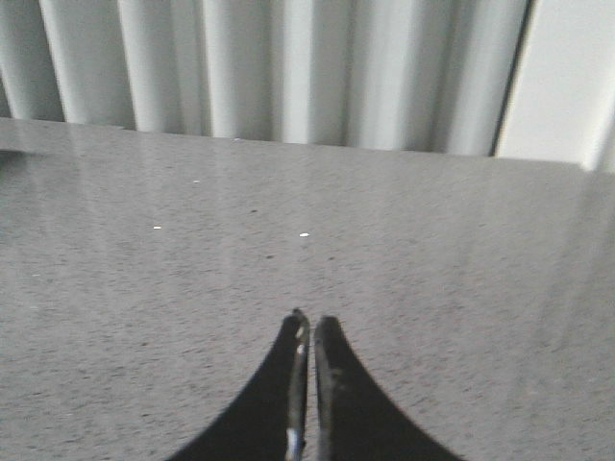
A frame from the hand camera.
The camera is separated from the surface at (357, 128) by 27 in.
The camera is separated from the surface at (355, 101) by 27 in.
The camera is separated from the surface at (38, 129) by 28 in.
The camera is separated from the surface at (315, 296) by 16 in.
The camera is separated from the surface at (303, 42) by 24 in.
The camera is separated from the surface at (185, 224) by 19 in.
